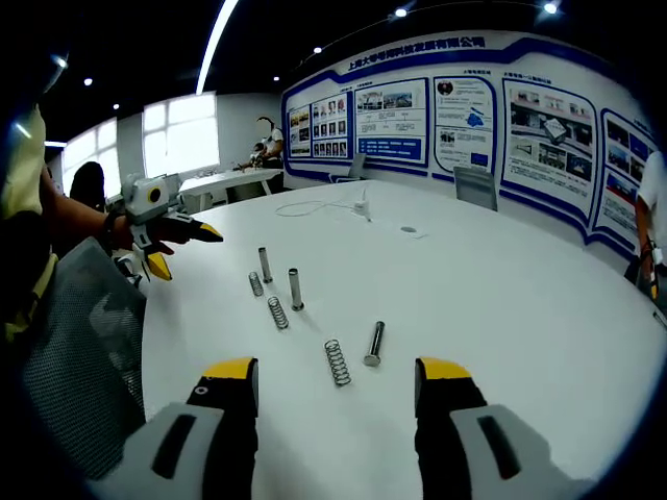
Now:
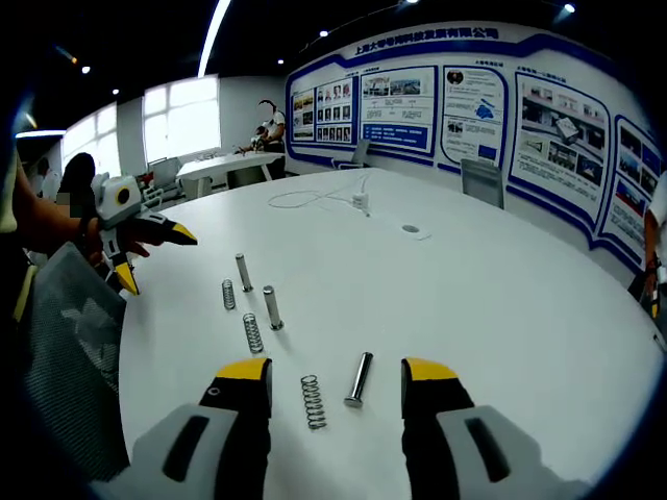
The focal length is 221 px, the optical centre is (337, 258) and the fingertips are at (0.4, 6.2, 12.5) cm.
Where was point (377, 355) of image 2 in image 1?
[388, 326]
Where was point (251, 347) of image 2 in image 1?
[278, 324]
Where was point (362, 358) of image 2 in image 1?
[376, 326]
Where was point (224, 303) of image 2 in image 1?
[253, 291]
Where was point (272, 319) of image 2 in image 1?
[294, 300]
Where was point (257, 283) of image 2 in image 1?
[276, 275]
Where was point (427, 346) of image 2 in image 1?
[432, 332]
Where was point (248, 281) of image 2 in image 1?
[269, 273]
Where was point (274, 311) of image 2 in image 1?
[297, 293]
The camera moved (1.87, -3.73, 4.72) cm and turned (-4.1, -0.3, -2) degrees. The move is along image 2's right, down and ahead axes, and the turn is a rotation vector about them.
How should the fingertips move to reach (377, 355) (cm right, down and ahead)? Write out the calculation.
Match in image 1: (388, 326)
Lens distortion: too large to triangulate
Depth ≈ 21.4 cm
Right of the camera ≈ 4.3 cm
Down from the camera ≈ 10.2 cm
Offset = (right, down, depth) - fingertips = (4.3, 10.2, 21.4) - (0.4, 6.2, 12.5) = (3.9, 4.0, 8.9) cm
Between the fingers? no
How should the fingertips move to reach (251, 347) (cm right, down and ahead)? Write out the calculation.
Match in image 1: (278, 324)
Lens distortion: too large to triangulate
Depth ≈ 21.4 cm
Right of the camera ≈ -9.3 cm
Down from the camera ≈ 9.7 cm
Offset = (right, down, depth) - fingertips = (-9.3, 9.7, 21.4) - (0.4, 6.2, 12.5) = (-9.7, 3.5, 8.9) cm
Between the fingers? no
